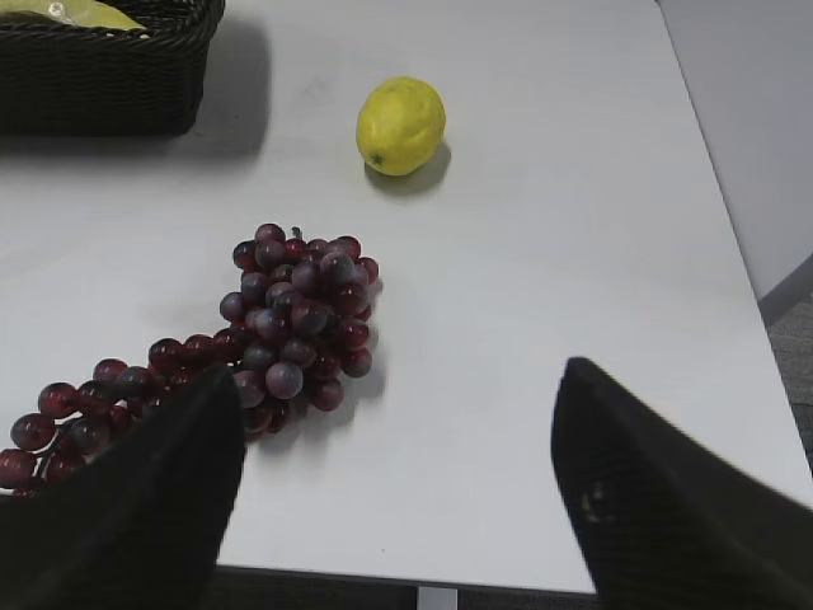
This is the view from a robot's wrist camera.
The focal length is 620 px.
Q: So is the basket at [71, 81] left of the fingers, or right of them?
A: left
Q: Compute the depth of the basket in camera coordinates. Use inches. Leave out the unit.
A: 16
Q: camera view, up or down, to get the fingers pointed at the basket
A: up
